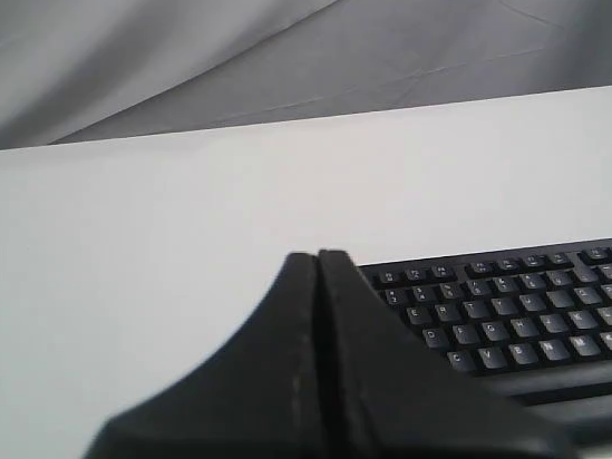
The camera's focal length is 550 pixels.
Give the sideways, vertical and forward/back distances from the fingertips to the keyboard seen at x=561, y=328. Round it.

right by 15 cm, down by 14 cm, forward by 18 cm

